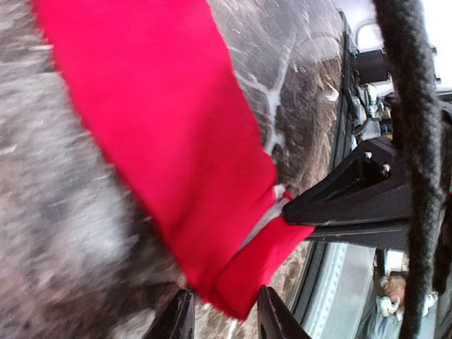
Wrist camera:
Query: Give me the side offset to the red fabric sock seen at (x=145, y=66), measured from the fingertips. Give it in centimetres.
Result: Left: 3.0 centimetres
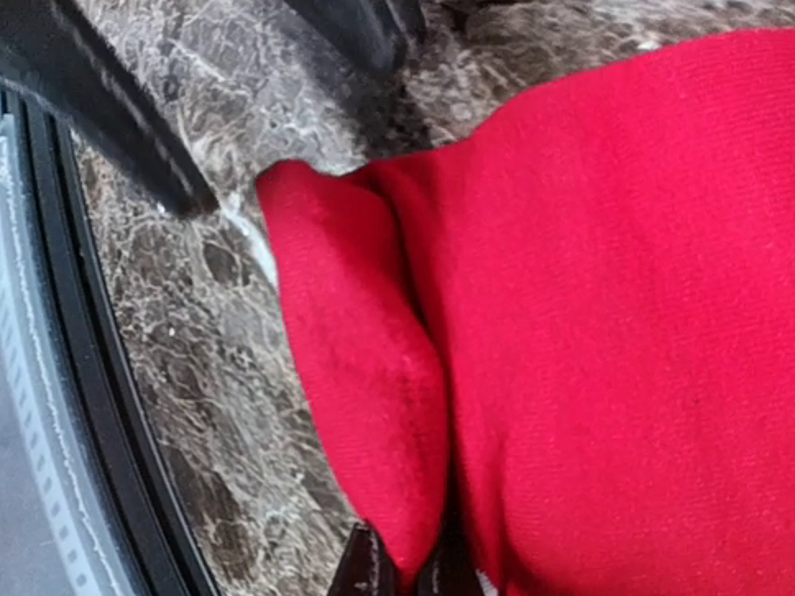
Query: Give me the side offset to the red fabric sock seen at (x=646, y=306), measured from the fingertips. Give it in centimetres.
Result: Right: 2.8 centimetres
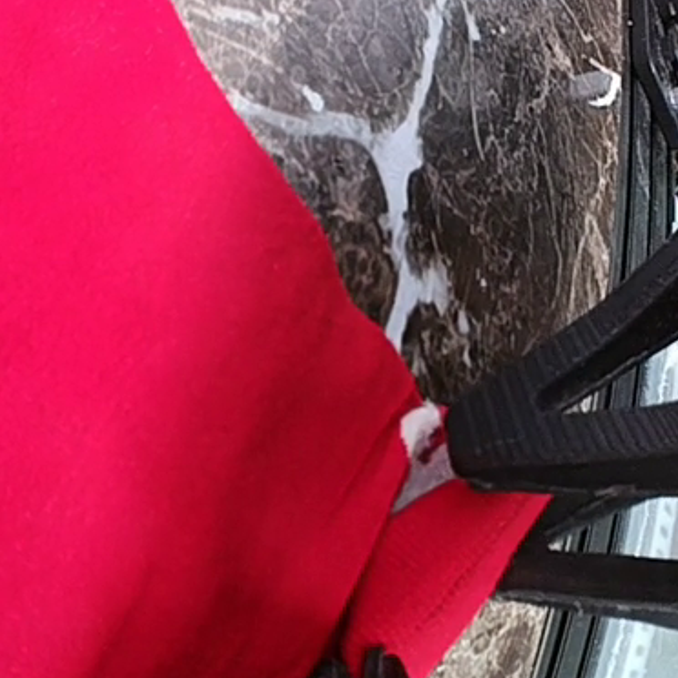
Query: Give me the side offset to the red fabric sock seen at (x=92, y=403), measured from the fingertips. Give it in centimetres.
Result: Left: 3.1 centimetres
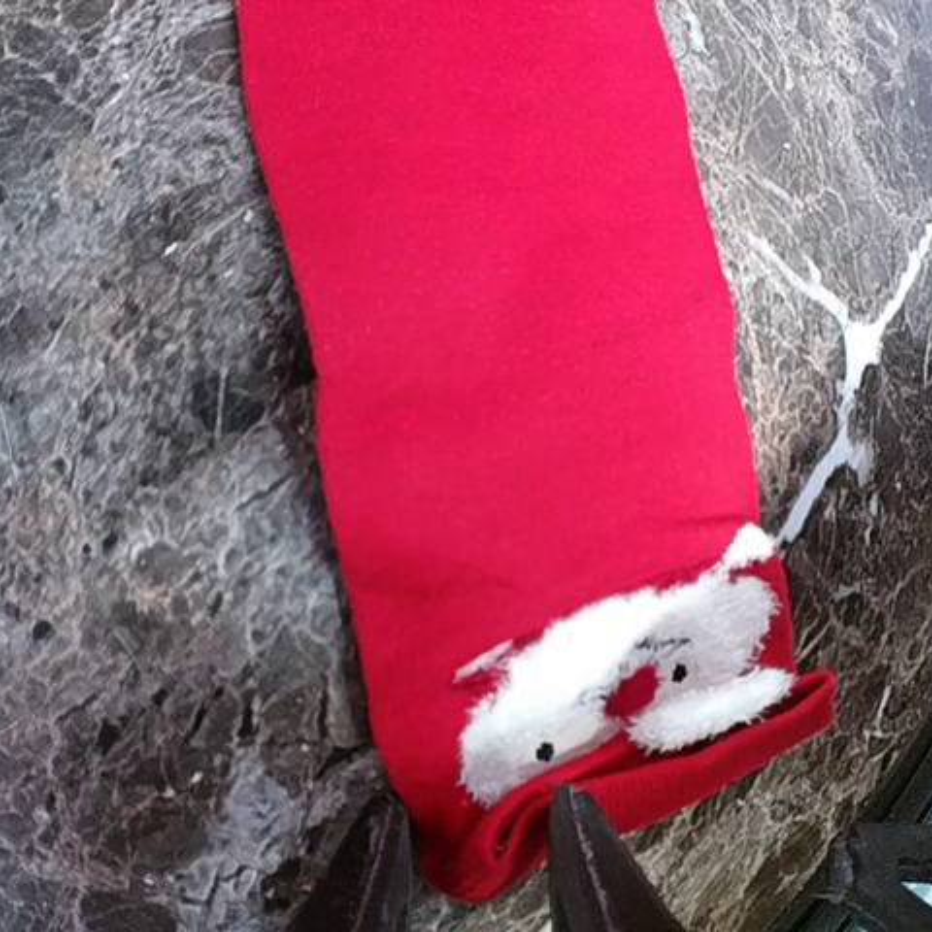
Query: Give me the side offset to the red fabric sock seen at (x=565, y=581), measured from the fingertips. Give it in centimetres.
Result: Right: 1.3 centimetres
